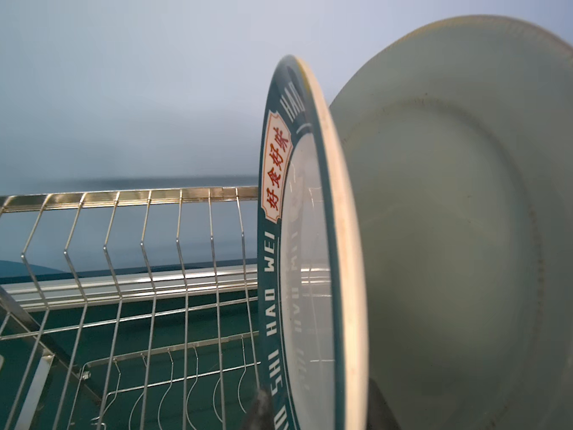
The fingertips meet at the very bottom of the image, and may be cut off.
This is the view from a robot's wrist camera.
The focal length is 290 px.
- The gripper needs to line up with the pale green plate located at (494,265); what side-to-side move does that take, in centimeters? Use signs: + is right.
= +6.4
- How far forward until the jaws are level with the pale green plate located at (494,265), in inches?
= 0.9
